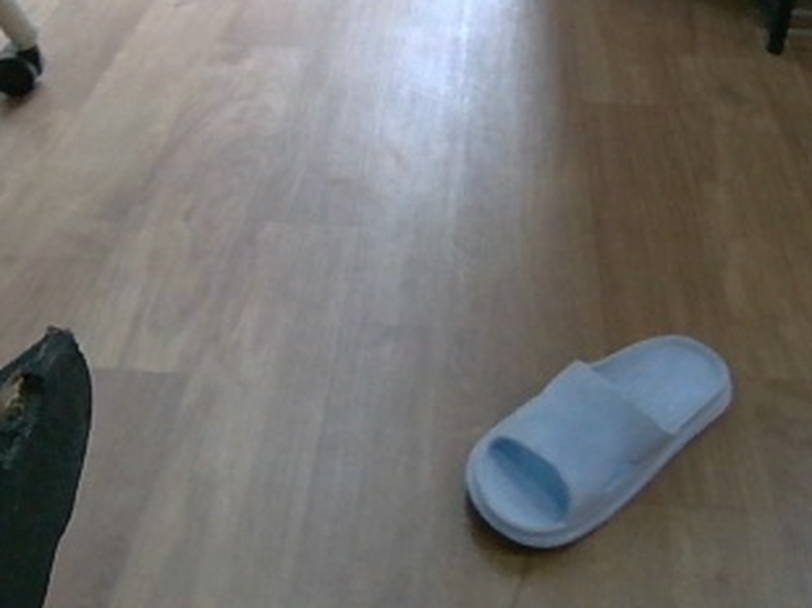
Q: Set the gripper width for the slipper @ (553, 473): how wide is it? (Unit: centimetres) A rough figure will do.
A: 10
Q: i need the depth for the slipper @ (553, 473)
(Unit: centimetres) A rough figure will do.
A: 69
